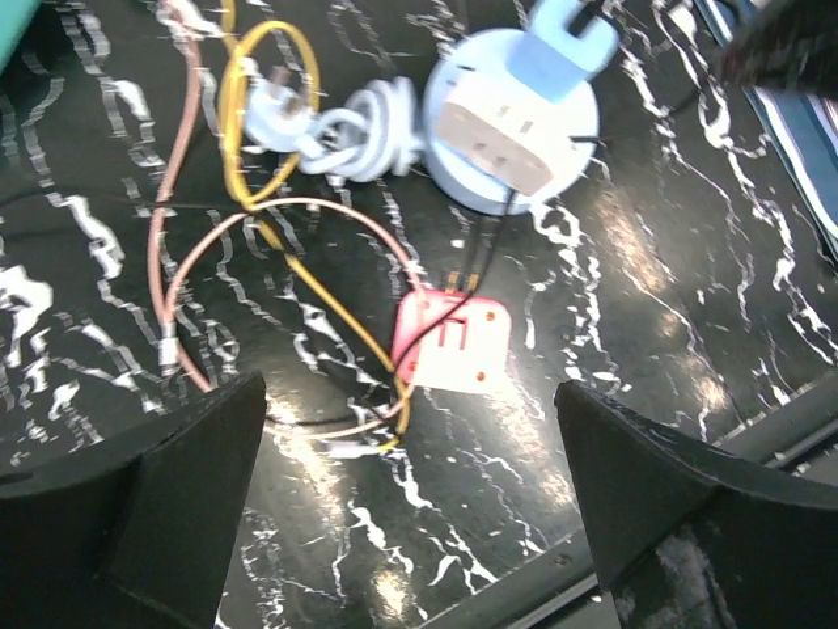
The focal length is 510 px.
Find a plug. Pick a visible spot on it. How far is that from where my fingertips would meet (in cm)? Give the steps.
Where the fingertips would meet: pixel (414, 385), depth ≈ 14.9 cm
Plug: pixel (278, 117), depth ≈ 27.6 cm
Forward = object depth - fingertip depth = 27.6 - 14.9 = 12.7 cm
Right of the fingertips ≈ -7.6 cm
Down from the fingertips ≈ -12.9 cm
Straight-line distance = sqrt(forward^2 + right^2 + down^2) = sqrt(12.7^2 + (-7.6)^2 + (-12.9)^2) = 19.6 cm
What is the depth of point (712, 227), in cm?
33.2
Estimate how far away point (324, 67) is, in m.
0.31
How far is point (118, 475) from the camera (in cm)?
7.3
